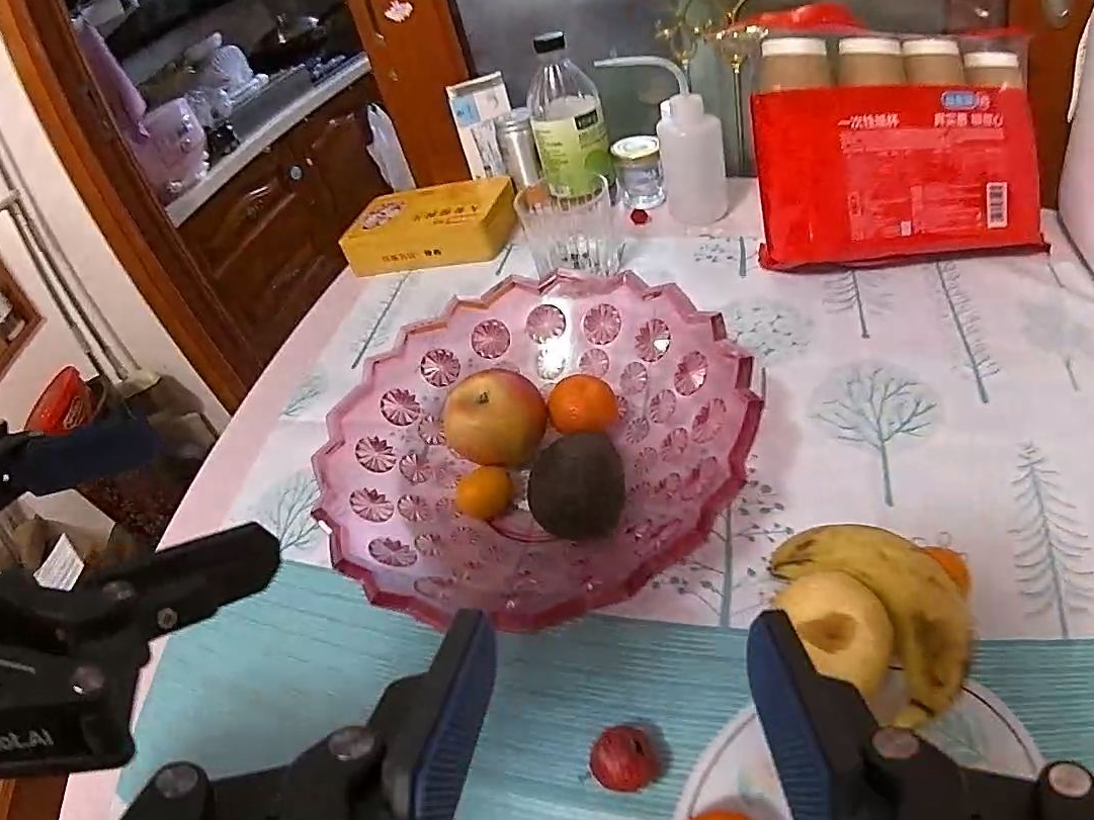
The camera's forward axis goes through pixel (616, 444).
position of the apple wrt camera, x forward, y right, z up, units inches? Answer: (14.9, -3.1, 1.1)
